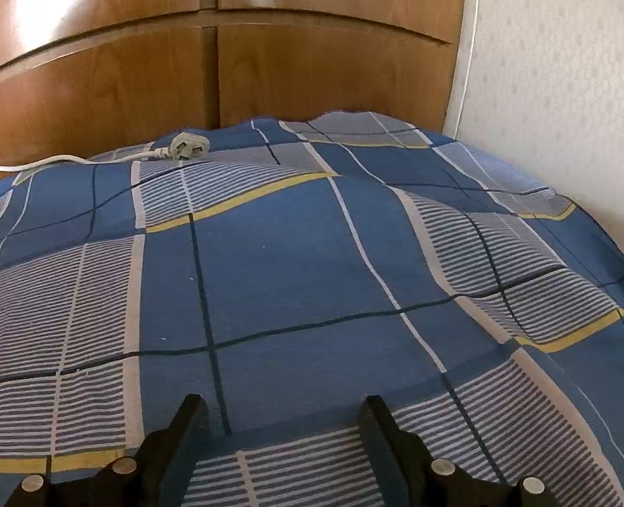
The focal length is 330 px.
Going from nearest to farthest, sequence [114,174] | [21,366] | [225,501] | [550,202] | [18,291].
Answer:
[225,501] < [21,366] < [18,291] < [114,174] < [550,202]

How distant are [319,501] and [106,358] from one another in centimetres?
11.0

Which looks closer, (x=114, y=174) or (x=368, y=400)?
(x=368, y=400)

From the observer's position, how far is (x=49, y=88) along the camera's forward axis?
27.7 centimetres

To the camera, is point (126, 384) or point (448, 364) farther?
point (448, 364)

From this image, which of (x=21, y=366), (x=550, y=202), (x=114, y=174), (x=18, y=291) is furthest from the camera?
(x=550, y=202)

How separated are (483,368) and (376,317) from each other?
0.060m

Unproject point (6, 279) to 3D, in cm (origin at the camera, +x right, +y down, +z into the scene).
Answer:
(-21.2, 0.6, 15.7)

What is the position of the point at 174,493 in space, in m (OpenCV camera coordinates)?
(-0.035, 0.060, 0.062)

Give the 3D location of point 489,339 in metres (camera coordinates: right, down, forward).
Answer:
(0.091, 0.039, 0.146)

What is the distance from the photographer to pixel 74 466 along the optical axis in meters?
0.079

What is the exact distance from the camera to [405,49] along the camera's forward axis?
42.9 cm

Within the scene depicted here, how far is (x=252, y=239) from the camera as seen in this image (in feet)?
0.659

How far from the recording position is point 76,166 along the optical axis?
25.3cm

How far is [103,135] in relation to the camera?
1.143 ft

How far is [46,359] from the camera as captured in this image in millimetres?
116

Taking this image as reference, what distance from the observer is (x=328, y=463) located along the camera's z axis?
3.87 inches

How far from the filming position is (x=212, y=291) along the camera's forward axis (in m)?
0.164

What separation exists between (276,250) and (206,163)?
3.73 inches

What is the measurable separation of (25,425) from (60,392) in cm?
2.5

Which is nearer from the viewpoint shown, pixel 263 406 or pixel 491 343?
pixel 263 406

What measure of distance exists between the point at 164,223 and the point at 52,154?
288mm

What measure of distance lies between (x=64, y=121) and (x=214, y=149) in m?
0.217
